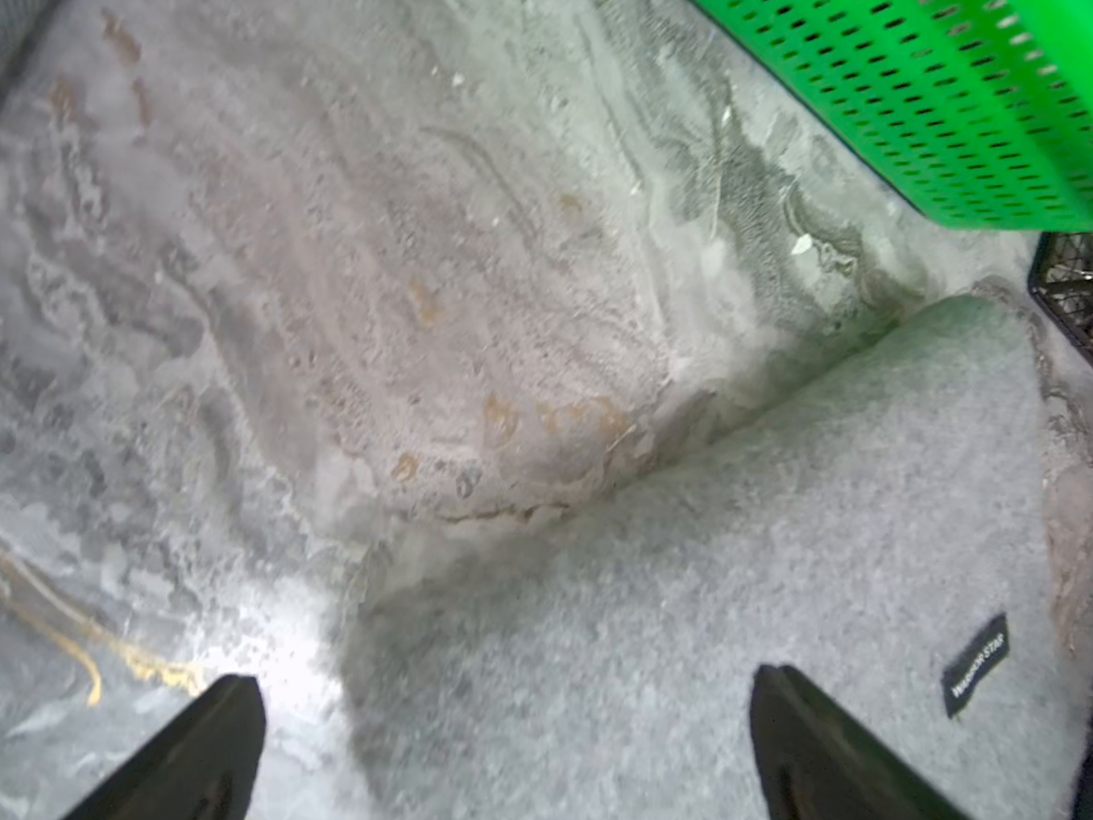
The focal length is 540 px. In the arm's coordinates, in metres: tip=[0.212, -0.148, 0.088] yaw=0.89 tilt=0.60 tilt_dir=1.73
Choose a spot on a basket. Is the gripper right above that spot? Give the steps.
Basket: pixel (915, 2)
Where the gripper would land: (403, 546)
Error right in the image ≈ 0.129 m
Error up in the image ≈ 0.146 m
Image right, in the arm's axes = (cos(yaw), sin(yaw)) = (cos(0.89), sin(0.89)) = (0.629, 0.777)
Image up, in the arm's axes = (-sin(yaw), cos(yaw)) = (-0.777, 0.629)
Move = error right * image right + error up * image up = 0.129 * (0.629, 0.777) + 0.146 * (-0.777, 0.629) = (-0.032, 0.192) m
Goal = tip + move = (0.212, -0.148) + (-0.032, 0.192) = (0.180, 0.044) m
Length of the move = sqrt((-0.032)^2 + 0.192^2) = 0.195 m
Lined up (within 0.02 m)? 0.195 >= 0.02, so no
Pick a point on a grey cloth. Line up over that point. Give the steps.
Grey cloth: pixel (549, 677)
Where the gripper would land: (403, 546)
Error right in the image ≈ 0.026 m
Error up in the image ≈ -0.023 m
Image right, in the arm's axes = (cos(yaw), sin(yaw)) = (cos(0.89), sin(0.89)) = (0.629, 0.777)
Image up, in the arm's axes = (-sin(yaw), cos(yaw)) = (-0.777, 0.629)
Move = error right * image right + error up * image up = 0.026 * (0.629, 0.777) + (-0.023) * (-0.777, 0.629) = (0.034, 0.006) m
Goal = tip + move = (0.212, -0.148) + (0.034, 0.006) = (0.246, -0.142) m
Length of the move = sqrt(0.034^2 + 0.006^2) = 0.035 m
Lined up already (within 0.02 m)? 0.035 >= 0.02, so no
